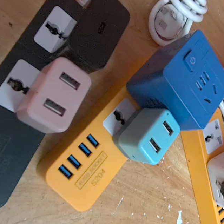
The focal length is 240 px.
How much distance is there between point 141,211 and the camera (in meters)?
0.263

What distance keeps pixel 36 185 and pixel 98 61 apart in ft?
0.398

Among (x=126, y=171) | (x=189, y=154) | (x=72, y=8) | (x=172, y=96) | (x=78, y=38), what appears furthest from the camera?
(x=189, y=154)

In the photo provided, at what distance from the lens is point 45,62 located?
0.192 metres

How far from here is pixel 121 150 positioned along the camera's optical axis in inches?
8.33

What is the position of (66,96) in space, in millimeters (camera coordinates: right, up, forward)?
(-26, 9, 152)

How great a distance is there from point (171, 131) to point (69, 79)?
0.293ft

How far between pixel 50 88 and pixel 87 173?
0.280 feet

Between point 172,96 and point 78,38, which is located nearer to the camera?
point 78,38

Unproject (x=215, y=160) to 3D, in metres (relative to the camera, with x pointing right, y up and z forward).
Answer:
(0.123, -0.054, 0.262)

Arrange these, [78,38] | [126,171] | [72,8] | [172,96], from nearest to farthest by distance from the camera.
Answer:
1. [78,38]
2. [172,96]
3. [72,8]
4. [126,171]

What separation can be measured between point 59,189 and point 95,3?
0.132 metres

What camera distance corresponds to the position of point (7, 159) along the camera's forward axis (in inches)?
7.07

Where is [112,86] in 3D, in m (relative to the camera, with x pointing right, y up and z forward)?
(0.002, 0.024, 0.249)

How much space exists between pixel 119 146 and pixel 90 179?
36 mm

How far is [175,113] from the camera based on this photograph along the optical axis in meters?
0.191

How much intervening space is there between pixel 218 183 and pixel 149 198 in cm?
8.0

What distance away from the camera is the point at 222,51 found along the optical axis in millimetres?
338

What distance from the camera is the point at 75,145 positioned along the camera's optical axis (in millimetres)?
201

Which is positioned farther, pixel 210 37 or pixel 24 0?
pixel 210 37

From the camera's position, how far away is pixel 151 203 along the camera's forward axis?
26.9 centimetres

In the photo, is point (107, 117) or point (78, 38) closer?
point (78, 38)

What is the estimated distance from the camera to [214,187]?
10.19 inches
